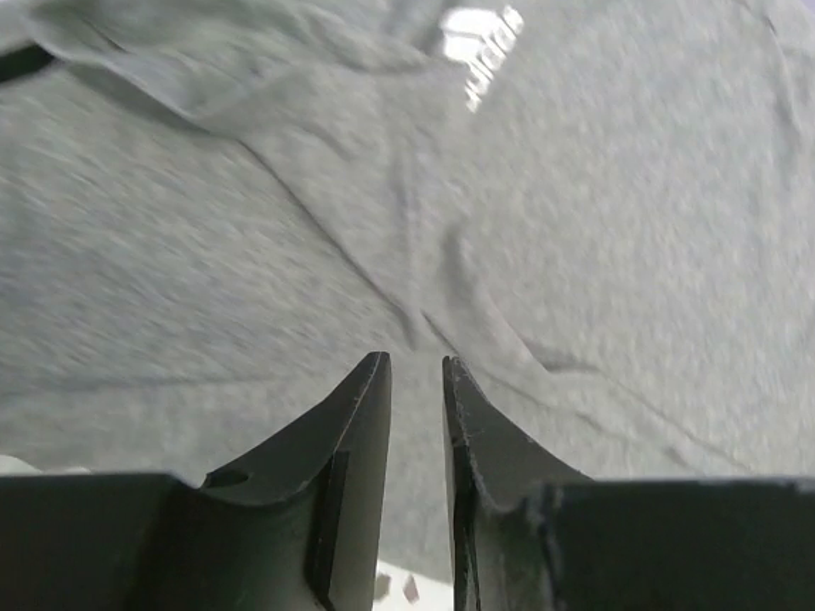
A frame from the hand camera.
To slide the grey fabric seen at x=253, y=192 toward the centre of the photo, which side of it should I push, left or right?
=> Left
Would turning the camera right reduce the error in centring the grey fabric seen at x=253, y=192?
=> No
